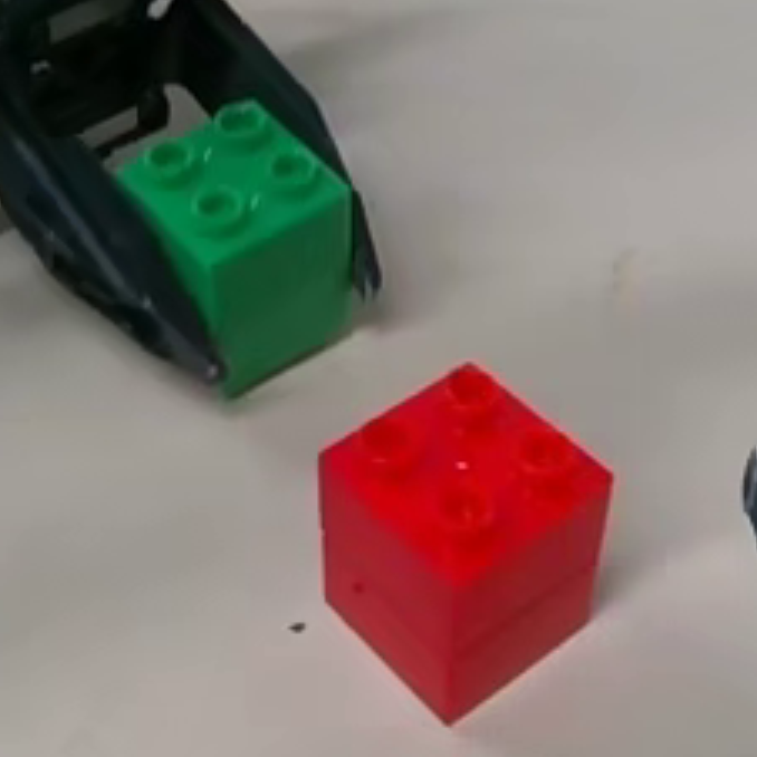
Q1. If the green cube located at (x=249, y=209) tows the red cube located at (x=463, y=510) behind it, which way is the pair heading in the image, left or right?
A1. left

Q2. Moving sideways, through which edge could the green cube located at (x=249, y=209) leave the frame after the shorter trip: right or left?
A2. left

